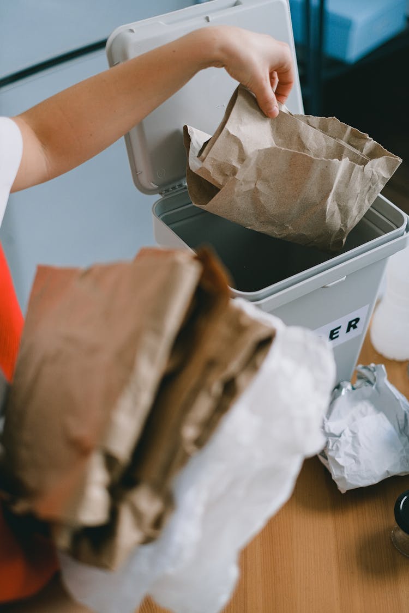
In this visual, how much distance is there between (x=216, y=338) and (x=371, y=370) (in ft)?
2.51

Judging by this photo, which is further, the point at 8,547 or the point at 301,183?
the point at 301,183

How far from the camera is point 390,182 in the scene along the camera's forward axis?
1.82 metres

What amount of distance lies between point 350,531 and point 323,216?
488 mm

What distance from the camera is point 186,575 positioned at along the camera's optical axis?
14.4 inches

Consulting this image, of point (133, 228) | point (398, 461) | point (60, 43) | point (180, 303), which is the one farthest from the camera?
point (133, 228)

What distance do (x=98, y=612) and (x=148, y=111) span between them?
551 millimetres

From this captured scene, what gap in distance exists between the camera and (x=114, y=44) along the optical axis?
0.81 meters

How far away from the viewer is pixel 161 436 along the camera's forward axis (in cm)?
32

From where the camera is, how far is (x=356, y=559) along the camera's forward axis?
0.84m

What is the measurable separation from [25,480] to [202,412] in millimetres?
118

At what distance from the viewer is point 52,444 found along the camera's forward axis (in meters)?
0.32

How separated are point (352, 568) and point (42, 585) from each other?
1.86 ft

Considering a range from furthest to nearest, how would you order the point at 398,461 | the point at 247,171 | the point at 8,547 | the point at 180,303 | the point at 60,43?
the point at 60,43 → the point at 398,461 → the point at 247,171 → the point at 8,547 → the point at 180,303

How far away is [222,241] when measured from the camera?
101 cm

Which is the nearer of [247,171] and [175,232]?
[247,171]

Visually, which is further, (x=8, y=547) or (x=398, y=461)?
(x=398, y=461)

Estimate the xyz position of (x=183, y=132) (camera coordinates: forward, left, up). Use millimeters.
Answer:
(840, 31, 260)

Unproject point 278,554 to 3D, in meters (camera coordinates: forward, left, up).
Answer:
(0.85, -0.11, -0.38)

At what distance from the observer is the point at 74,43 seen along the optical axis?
1.11 meters

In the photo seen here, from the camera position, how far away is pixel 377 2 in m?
1.51

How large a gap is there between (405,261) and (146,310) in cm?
91

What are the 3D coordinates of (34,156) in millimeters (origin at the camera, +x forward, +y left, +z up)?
(630, 191, 168)
